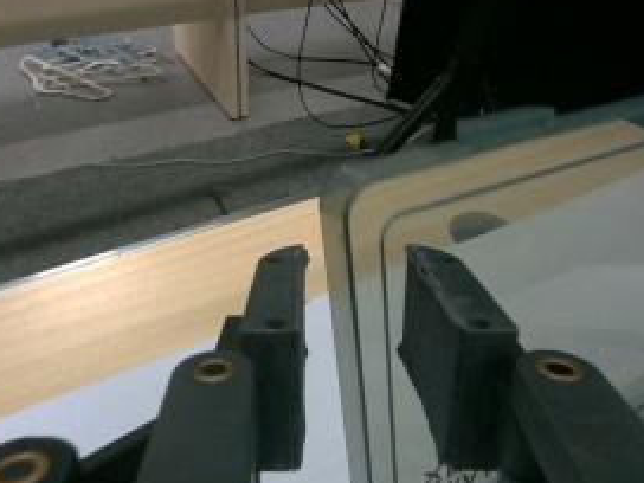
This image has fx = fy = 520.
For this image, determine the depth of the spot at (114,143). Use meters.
Roughly 1.513 m.

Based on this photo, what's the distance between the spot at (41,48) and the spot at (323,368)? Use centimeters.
Roughly 207.0 cm.

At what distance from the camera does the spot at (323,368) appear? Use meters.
Roughly 0.248 m.

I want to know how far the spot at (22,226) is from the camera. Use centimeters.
Roughly 122.9 cm.

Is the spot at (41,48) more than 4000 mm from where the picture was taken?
No.

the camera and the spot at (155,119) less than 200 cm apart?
Yes.

